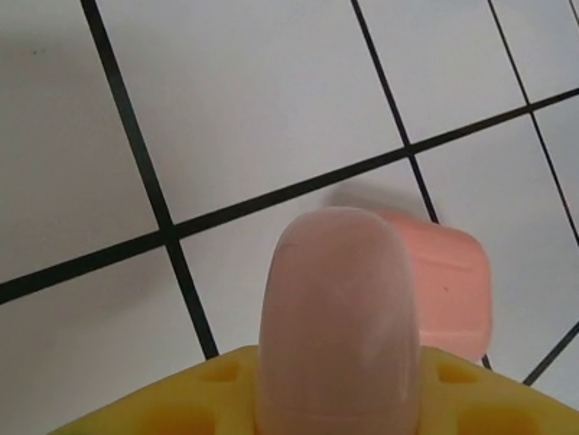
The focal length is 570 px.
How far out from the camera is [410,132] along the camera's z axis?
0.21 m

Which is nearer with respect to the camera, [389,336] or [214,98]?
[389,336]

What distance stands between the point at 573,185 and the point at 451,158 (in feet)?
0.33

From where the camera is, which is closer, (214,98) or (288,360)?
(288,360)

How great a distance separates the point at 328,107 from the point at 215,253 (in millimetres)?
65

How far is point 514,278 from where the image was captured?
0.23m

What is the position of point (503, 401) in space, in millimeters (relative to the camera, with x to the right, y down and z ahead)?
(28, 24, 74)

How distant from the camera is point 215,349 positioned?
148mm

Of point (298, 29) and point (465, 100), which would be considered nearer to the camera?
point (298, 29)

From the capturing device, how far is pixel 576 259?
0.868 ft

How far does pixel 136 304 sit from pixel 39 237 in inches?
1.02

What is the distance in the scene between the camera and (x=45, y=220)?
12.7 cm

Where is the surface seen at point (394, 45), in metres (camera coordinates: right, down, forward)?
(0.041, -0.066, 0.213)

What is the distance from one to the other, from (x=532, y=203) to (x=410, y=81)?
0.280 ft

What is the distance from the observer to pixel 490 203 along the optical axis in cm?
23.0

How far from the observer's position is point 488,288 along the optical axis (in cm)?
18.4

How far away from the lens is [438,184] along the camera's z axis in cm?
21.1
